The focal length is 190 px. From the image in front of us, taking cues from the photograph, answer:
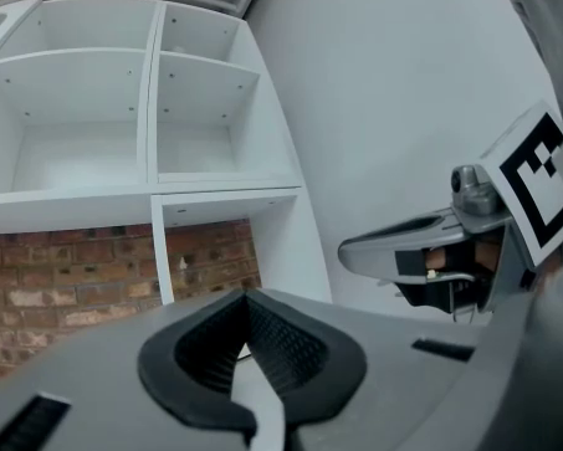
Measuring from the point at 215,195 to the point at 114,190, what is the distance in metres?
0.142

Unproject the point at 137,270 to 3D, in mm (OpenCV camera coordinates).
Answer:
(-383, 135, 414)

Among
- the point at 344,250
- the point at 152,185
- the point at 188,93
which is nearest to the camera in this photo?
the point at 344,250

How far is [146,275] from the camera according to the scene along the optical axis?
427 mm

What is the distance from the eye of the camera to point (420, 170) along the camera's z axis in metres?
0.496

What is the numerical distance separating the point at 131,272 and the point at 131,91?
0.469 m

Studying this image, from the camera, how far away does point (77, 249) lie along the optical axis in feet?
1.044

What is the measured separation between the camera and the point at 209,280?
46.8 cm

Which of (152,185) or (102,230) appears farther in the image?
(102,230)

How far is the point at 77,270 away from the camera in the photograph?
313 mm

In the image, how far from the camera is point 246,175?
0.304m

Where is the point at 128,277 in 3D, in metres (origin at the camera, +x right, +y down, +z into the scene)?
(-0.400, 0.155, 0.397)

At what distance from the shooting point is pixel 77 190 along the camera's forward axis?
14.6cm

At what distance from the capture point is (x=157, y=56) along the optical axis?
21.5cm

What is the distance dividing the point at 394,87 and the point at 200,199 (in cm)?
67.2

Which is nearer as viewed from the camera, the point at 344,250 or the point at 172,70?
the point at 344,250

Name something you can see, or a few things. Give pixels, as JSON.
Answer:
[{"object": "red brick wall", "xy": [72, 271]}]

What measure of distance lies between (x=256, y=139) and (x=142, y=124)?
320 millimetres
